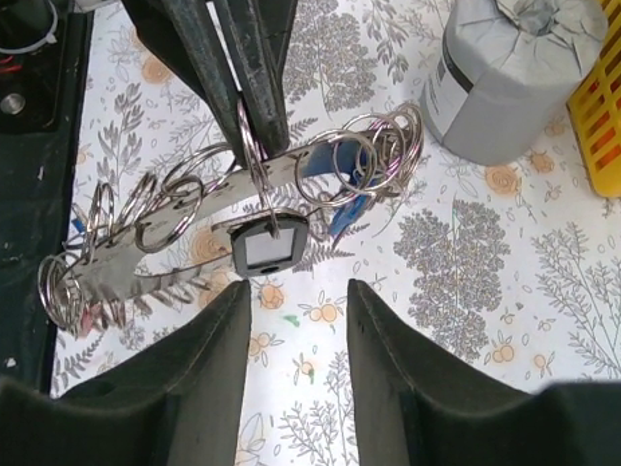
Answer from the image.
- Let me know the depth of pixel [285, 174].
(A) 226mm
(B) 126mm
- (B) 126mm
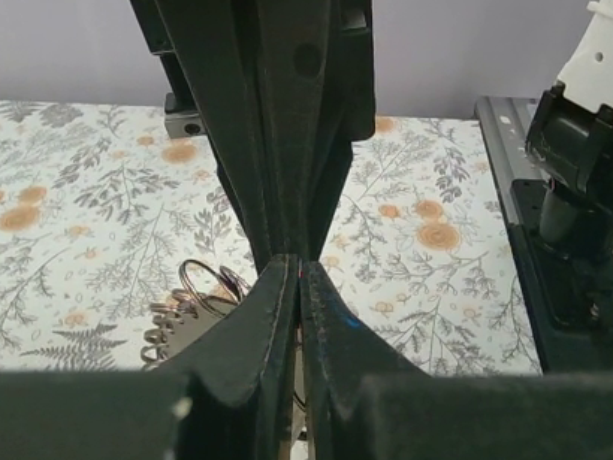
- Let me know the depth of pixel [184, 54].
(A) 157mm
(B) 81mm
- (A) 157mm
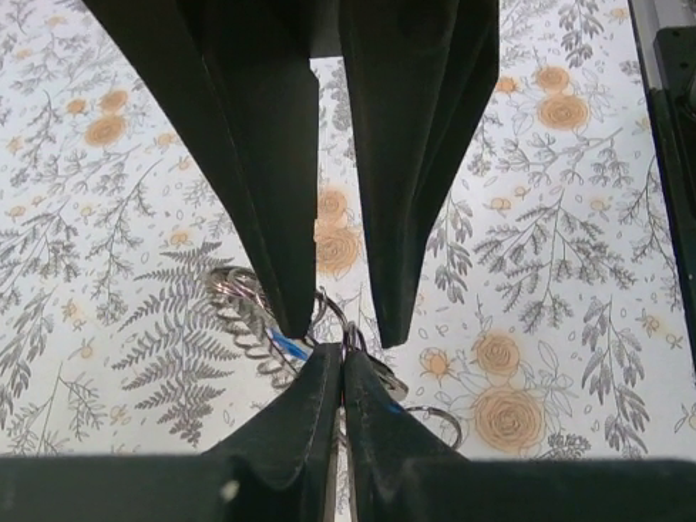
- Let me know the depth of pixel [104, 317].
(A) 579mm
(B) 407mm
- (B) 407mm
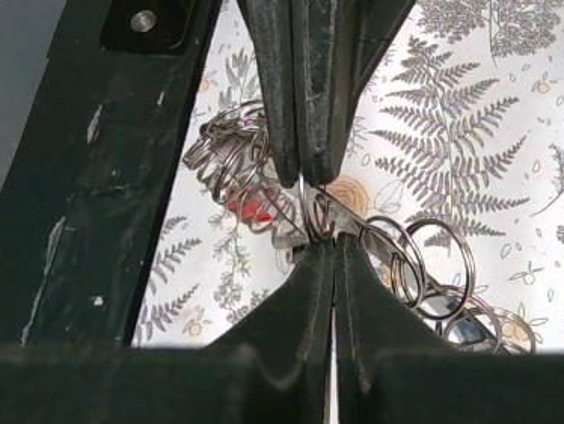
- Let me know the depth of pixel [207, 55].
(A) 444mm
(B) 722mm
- (A) 444mm
